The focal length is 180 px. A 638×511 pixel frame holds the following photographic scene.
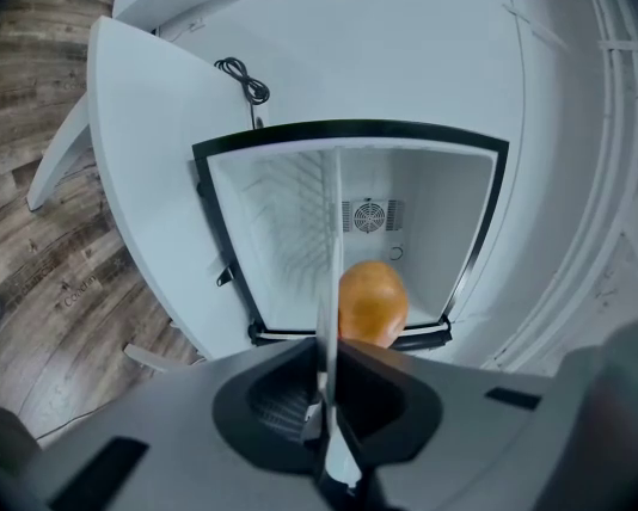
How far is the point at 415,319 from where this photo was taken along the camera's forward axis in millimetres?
382

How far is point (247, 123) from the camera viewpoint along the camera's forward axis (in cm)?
37.3

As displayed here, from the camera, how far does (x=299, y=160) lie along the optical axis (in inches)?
15.06

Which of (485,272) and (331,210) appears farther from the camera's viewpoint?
(485,272)

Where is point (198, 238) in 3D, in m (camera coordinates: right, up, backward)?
(-0.185, 0.026, -0.249)

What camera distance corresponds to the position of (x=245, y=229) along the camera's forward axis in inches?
11.85

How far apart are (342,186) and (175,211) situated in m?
0.346

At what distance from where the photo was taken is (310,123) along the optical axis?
0.178 meters

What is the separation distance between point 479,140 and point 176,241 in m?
0.432

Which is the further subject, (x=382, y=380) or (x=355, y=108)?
(x=355, y=108)

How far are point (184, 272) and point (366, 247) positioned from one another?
435 millimetres

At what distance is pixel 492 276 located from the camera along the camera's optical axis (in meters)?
1.059

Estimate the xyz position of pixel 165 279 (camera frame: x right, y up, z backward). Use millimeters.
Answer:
(-191, -32, -186)

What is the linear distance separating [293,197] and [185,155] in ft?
0.862

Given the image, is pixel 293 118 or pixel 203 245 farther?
pixel 293 118

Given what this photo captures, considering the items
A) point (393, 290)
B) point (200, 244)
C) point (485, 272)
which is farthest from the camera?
point (485, 272)

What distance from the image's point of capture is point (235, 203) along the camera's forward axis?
0.267 metres

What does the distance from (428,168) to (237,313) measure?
527 mm

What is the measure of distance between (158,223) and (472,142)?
0.414 m

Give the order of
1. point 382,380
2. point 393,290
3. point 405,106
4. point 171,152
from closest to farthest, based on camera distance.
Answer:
point 382,380 → point 393,290 → point 171,152 → point 405,106

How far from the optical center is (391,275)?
16.1cm

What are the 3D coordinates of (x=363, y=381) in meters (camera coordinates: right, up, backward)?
(0.021, -0.060, -0.074)

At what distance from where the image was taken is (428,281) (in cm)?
39.9
